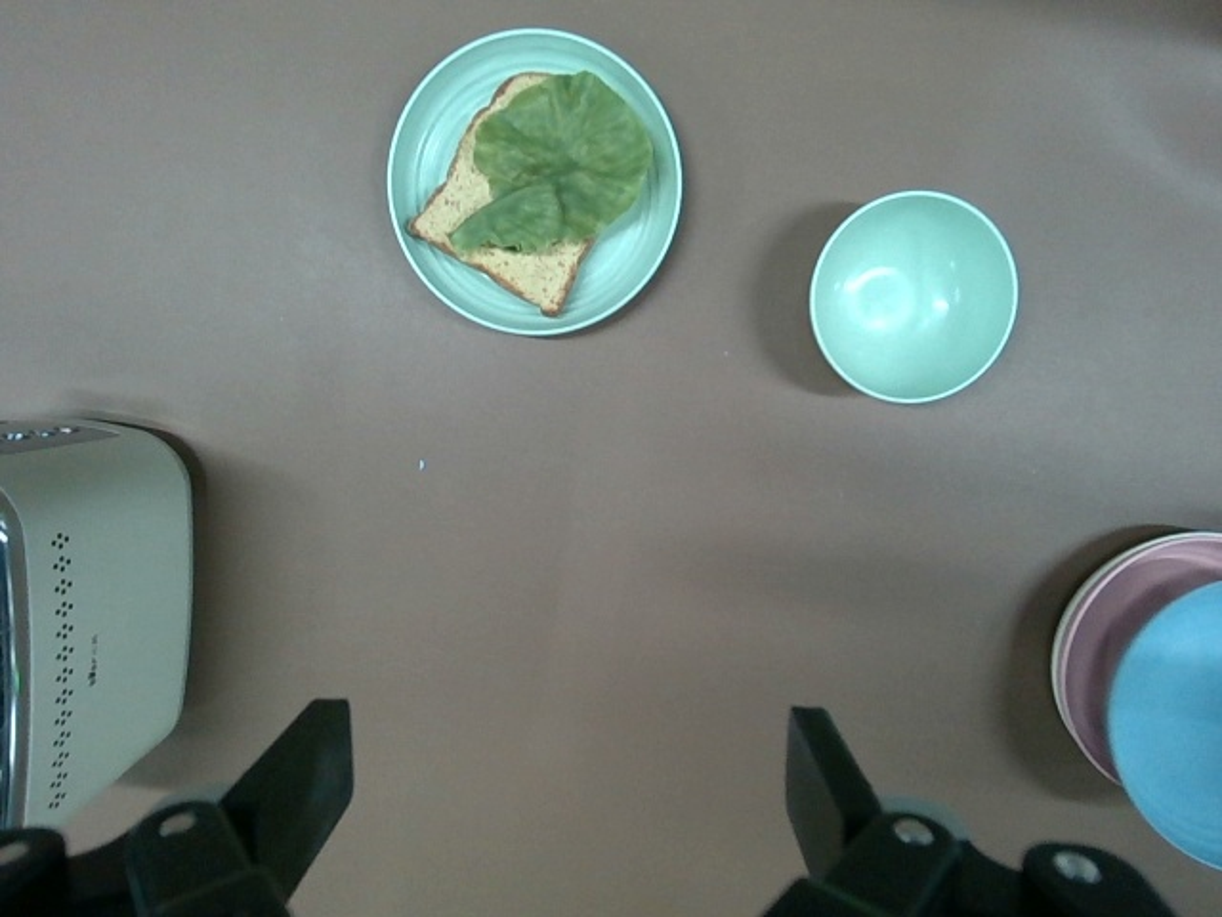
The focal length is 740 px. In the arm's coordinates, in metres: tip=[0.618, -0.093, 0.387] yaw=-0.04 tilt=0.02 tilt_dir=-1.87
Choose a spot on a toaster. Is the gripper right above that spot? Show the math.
Toaster: pixel (94, 591)
Going straight down, the gripper lands at: (606, 496)
Offset right in the image ≈ -0.306 m
Offset up in the image ≈ -0.036 m
Image right, in the arm's axes = (cos(yaw), sin(yaw)) = (cos(-0.04), sin(-0.04)) = (0.999, -0.040)
Image up, in the arm's axes = (-sin(yaw), cos(yaw)) = (0.040, 0.999)
Move = offset right × image right + offset up × image up = -0.306 × (0.999, -0.040) + (-0.036) × (0.040, 0.999) = (-0.307, -0.024) m
Target = tip + move = (0.618, -0.093) + (-0.307, -0.024) = (0.311, -0.117) m
Length of the move = √((-0.307)² + (-0.024)²) = 0.308 m
Lined up (within 0.02 m)? 0.308 ≥ 0.02, so no
